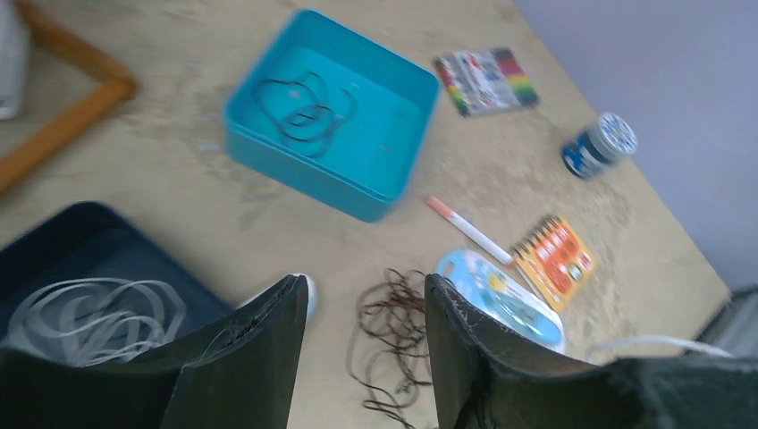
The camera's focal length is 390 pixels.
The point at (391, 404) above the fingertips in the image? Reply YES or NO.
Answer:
NO.
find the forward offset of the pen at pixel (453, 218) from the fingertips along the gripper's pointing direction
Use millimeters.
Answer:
Still 213 millimeters.
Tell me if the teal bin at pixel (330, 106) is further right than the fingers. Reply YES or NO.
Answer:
NO
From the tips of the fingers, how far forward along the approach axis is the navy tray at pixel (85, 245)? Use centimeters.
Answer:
Approximately 11.2 centimeters.
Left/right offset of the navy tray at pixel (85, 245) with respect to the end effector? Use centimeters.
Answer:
Best guess: 23.8 centimeters to the left.
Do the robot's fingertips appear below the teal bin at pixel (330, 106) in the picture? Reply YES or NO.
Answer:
YES.
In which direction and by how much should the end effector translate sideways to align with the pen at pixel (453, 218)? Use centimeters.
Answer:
Roughly 8.6 centimeters to the right for the pen at pixel (453, 218).
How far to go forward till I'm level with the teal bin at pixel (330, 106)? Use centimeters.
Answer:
Approx. 31.7 centimeters.
